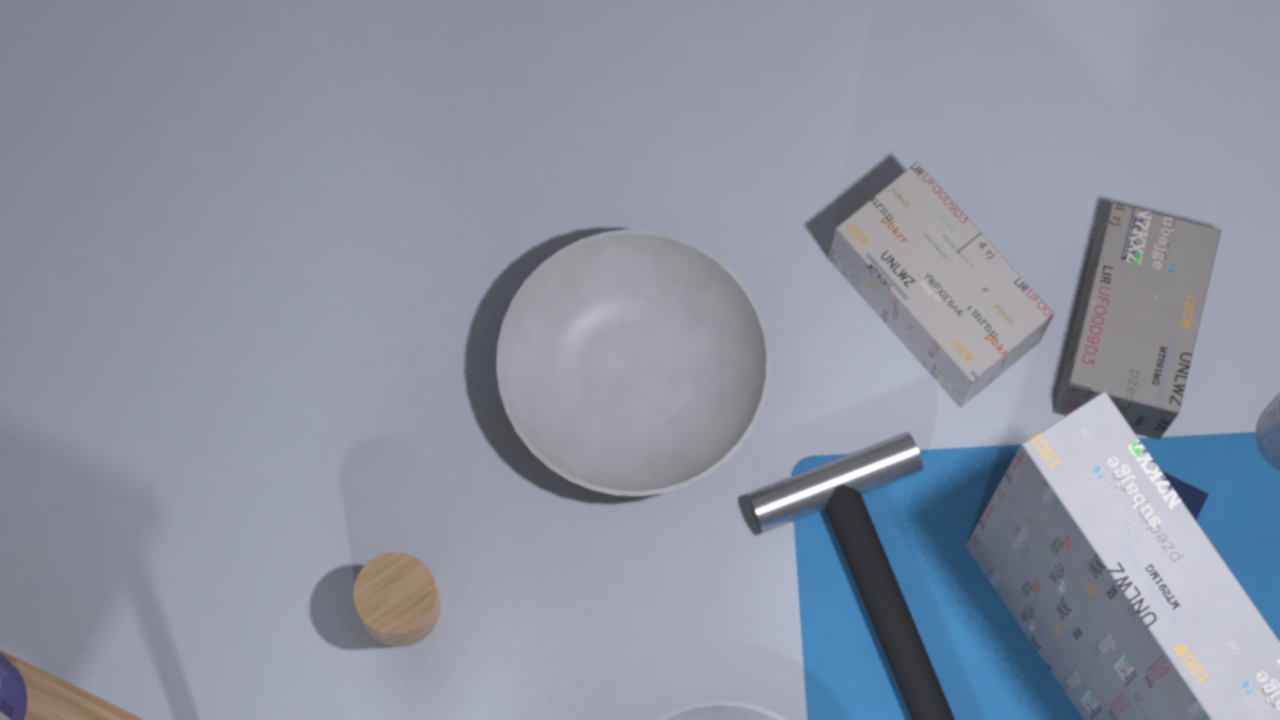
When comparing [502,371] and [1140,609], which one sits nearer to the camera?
[1140,609]

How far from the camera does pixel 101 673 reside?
2059mm

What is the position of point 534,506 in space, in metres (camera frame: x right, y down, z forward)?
(-0.067, 0.093, 2.087)

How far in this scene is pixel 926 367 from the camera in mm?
2105

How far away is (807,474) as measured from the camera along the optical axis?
6.790 feet

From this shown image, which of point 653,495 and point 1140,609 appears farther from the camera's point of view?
point 653,495

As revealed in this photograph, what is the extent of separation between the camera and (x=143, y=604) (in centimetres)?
207.0

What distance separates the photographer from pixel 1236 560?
81.93 inches

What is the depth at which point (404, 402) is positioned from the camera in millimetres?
2103

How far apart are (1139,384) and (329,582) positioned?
1.711 ft

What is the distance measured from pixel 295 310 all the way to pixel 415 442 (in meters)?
0.117

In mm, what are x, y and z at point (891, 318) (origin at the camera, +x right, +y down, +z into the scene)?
(160, -26, 2095)

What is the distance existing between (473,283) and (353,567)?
200 millimetres

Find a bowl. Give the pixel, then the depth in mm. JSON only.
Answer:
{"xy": [633, 362], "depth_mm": 2106}

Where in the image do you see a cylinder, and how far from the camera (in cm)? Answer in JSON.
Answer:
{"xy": [397, 599], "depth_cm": 202.1}

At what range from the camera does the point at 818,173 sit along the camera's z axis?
7.025 ft

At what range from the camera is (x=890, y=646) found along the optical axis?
204.4 centimetres

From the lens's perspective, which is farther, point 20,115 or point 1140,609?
point 20,115

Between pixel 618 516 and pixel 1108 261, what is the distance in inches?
13.67
